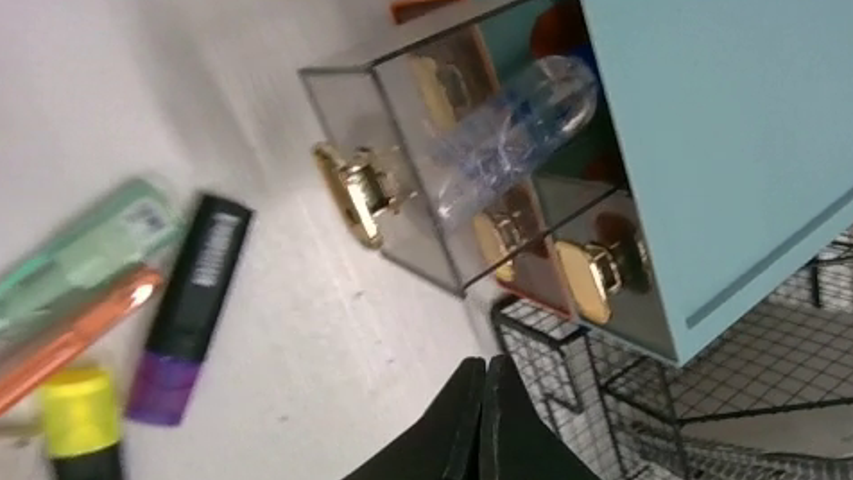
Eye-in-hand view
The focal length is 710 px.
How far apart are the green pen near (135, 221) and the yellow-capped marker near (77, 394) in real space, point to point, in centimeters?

7.6 centimeters.

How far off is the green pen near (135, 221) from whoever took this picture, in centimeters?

28.7 centimeters.

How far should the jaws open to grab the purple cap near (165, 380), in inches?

0.9 inches.

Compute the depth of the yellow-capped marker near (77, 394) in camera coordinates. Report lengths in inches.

11.4 inches.

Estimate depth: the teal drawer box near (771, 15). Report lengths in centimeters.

27.8 centimeters.

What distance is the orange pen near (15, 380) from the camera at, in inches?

10.6 inches.

